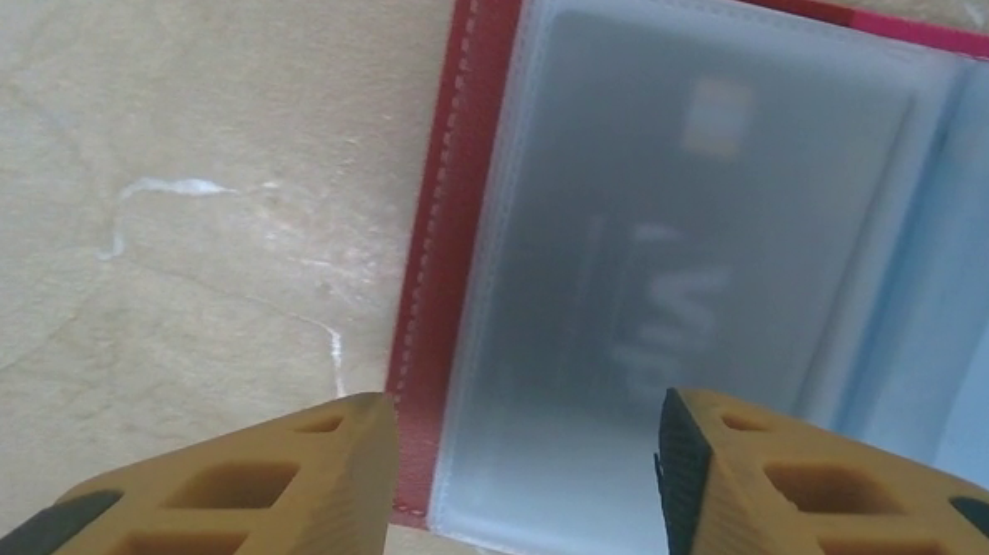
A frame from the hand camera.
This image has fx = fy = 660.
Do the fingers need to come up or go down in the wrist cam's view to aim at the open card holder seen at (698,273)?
up

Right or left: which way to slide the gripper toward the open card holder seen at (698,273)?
right

